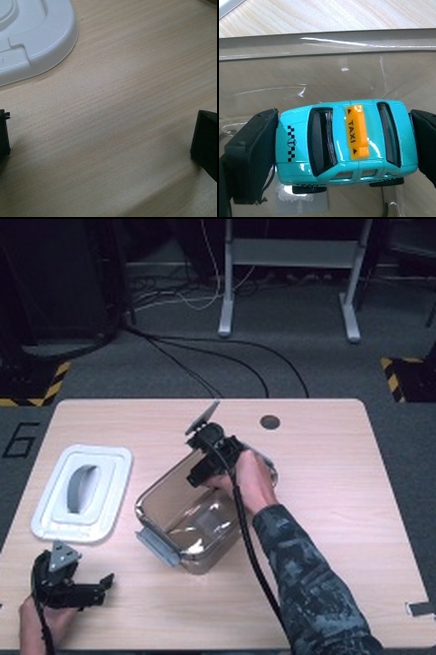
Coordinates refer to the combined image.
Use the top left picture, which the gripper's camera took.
[request] When you look at this picture and think about how far things are from the camera, which would you say is nearer, the point at (x=138, y=23) or the point at (x=65, y=100)?
[reply] the point at (x=65, y=100)
[request] I want to know how far the point at (x=70, y=154) is from the camera. (Unit: millimetres)
[reply] 94 millimeters
[request] Distance of the point at (x=53, y=113) from the lens, in millimetres?
[reply] 103 millimeters
[request] What's the z-distance of the point at (x=23, y=136) from the camera, in millimetres?
[reply] 95 millimeters
[request] Checking: how far is the point at (x=48, y=75) from my camera right now, in millimetres?
[reply] 113 millimeters
[request] Let me know the depth of the point at (x=4, y=15). (Unit: millimetres)
[reply] 116 millimeters
[request] What's the length of the vector from the point at (x=53, y=113) to the point at (x=48, y=75), in millimetres?
[reply] 25 millimeters
